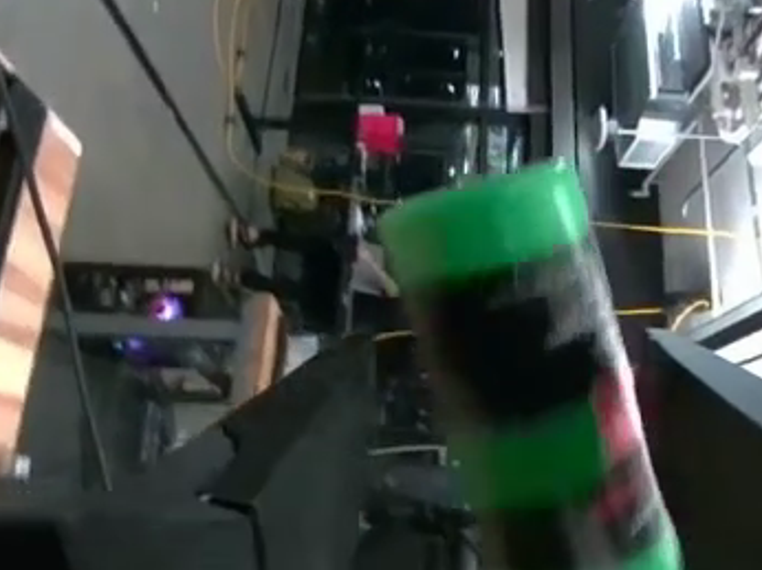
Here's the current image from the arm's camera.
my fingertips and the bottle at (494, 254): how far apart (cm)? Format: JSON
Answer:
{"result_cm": 1.8}
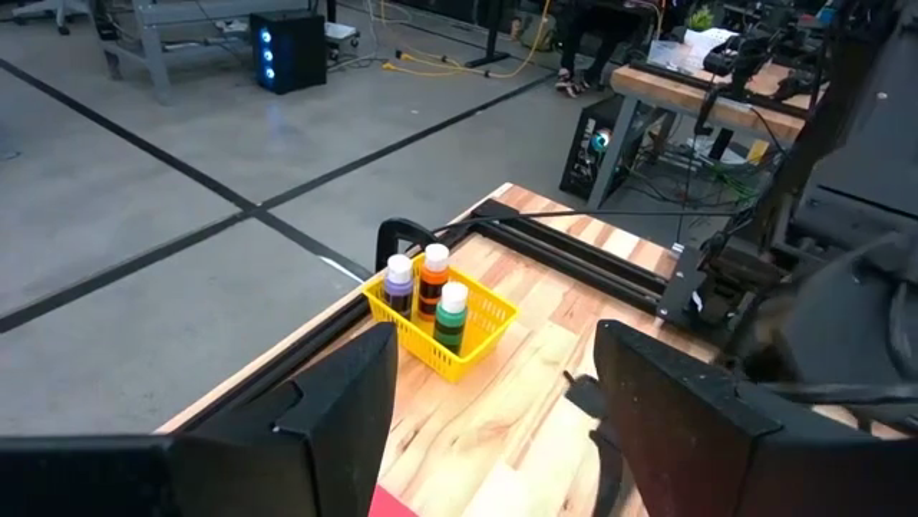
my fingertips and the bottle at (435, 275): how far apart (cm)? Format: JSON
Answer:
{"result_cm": 43.4}
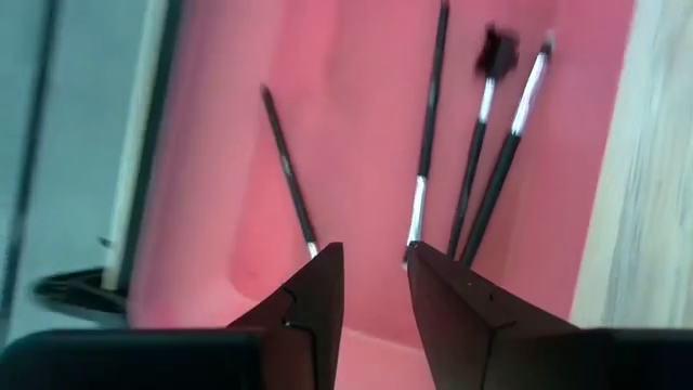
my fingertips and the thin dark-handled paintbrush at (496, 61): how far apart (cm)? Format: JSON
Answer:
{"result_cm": 14.2}
